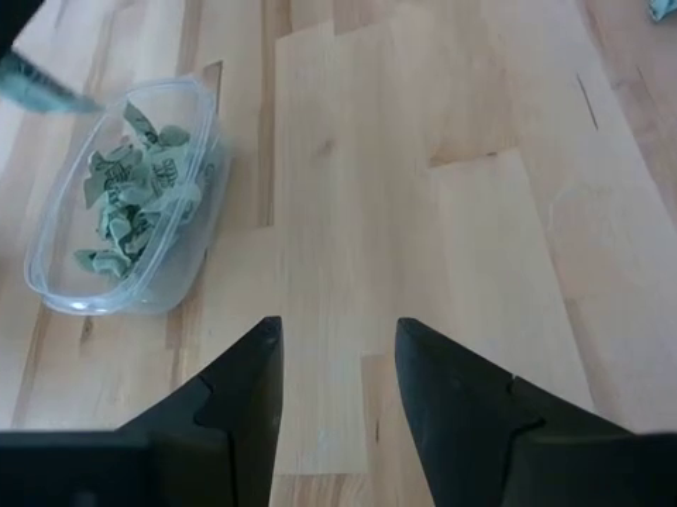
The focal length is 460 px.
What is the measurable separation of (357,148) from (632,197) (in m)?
0.132

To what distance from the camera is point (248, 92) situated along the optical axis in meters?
0.312

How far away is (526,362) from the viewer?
189mm

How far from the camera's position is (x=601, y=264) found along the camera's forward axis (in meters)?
0.196

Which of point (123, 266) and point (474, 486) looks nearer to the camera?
point (474, 486)

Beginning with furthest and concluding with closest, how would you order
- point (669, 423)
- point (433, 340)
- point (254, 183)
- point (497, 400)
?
point (254, 183), point (669, 423), point (433, 340), point (497, 400)

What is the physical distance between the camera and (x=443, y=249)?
220mm

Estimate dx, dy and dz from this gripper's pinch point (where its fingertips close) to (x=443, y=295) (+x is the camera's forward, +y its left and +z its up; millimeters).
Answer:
(101, -46, 1)

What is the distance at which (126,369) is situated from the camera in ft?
0.815

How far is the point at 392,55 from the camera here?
0.282 m

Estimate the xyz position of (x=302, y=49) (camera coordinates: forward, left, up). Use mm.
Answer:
(312, 25, 139)

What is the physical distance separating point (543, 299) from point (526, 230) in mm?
33

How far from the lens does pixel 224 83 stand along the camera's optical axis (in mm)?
325

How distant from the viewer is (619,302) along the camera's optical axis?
0.188m

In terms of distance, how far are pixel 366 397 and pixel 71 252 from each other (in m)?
0.233

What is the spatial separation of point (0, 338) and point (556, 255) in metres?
0.341

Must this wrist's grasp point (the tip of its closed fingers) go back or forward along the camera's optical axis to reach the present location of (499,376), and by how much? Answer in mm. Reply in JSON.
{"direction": "back", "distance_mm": 33}

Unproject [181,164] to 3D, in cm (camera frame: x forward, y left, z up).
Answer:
(27.0, 9.6, 5.4)

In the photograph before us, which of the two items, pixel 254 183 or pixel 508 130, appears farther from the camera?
pixel 254 183

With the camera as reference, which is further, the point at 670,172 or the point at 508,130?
the point at 508,130

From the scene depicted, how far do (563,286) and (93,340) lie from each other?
0.834 ft

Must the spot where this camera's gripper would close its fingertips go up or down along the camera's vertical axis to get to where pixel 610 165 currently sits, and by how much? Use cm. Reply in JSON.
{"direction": "up", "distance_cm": 5.9}

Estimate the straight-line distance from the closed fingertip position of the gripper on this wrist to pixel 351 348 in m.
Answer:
0.107

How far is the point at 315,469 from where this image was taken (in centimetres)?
19.6

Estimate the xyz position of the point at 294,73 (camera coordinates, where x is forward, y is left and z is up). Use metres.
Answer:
(0.304, 0.030, 0.120)

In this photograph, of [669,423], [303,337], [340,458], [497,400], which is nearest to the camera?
[497,400]

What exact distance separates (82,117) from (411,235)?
12.12 inches
